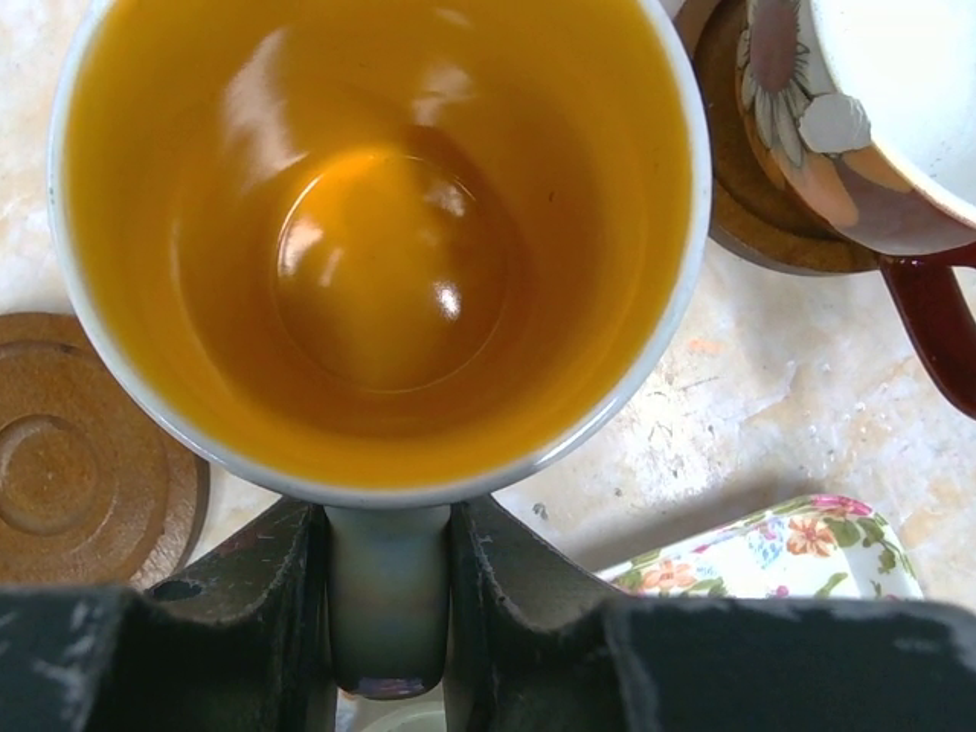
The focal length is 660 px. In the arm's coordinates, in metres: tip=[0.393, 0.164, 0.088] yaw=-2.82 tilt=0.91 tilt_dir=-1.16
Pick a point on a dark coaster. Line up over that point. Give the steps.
Dark coaster: pixel (40, 449)
Where the gripper would land: (419, 441)
Error right in the image ≈ -0.126 m
Error up in the image ≈ -0.003 m
Image right, in the arm's axes = (cos(yaw), sin(yaw)) = (cos(-2.82), sin(-2.82)) = (-0.949, -0.316)
Image up, in the arm's axes = (-sin(yaw), cos(yaw)) = (0.316, -0.949)
Move = error right * image right + error up * image up = -0.126 * (-0.949, -0.316) + (-0.003) * (0.316, -0.949) = (0.119, 0.043) m
New position = tip + move = (0.393, 0.164) + (0.119, 0.043) = (0.512, 0.207) m
Distance to move = sqrt(0.119^2 + 0.043^2) = 0.127 m
Already lined up (within 0.02 m)? 0.127 >= 0.02, so no
